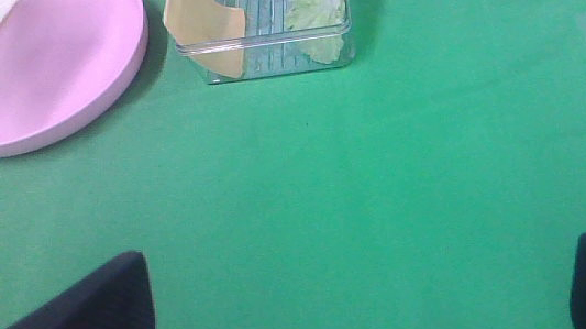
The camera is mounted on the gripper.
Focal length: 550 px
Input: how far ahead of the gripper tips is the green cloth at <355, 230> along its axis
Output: About 21.0 cm
